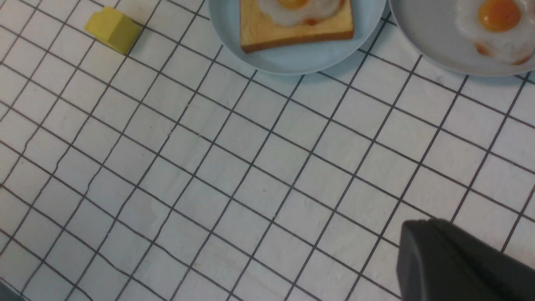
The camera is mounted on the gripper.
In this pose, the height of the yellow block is 1.4 inches.
